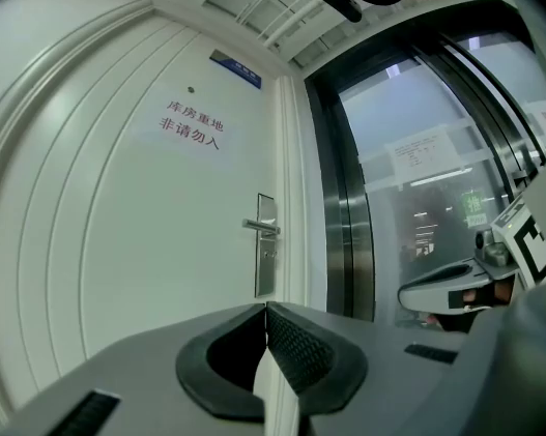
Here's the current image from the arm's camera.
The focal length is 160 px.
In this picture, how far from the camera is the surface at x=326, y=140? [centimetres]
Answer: 84.3
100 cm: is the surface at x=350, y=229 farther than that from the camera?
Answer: no
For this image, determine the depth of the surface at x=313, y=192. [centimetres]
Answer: 70.3
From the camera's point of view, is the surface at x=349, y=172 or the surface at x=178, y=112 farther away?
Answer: surface at x=349, y=172
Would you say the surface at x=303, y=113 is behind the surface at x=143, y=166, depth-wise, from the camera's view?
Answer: yes
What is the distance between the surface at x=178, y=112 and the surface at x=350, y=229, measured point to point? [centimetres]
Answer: 84.7
